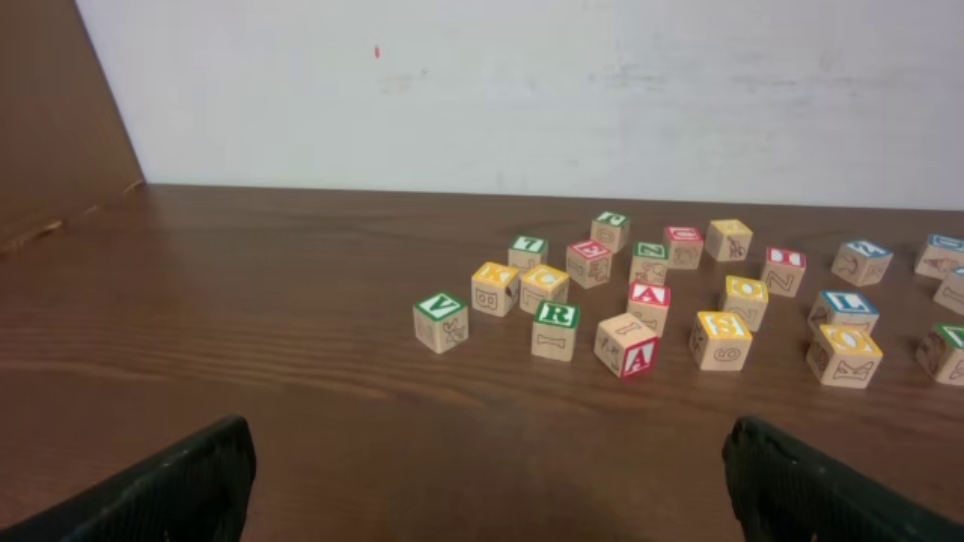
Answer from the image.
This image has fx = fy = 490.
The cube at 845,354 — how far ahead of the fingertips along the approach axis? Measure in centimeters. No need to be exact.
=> ~19cm
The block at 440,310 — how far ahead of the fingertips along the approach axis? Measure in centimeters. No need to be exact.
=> ~24cm
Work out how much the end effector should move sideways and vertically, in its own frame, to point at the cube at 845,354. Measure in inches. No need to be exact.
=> 9in to the right, 5in down
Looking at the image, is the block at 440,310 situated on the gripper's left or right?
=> left
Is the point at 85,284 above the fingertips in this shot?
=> yes
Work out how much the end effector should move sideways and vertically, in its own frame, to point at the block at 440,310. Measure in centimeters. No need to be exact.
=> 3cm to the left, 11cm down
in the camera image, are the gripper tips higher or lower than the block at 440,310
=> lower
